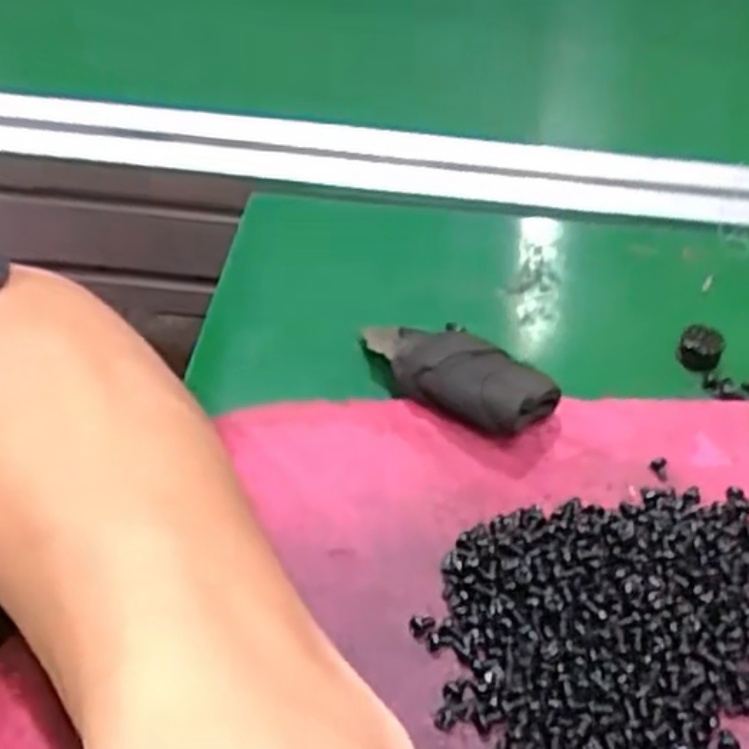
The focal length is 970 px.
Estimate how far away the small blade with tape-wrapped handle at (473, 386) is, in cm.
29.4
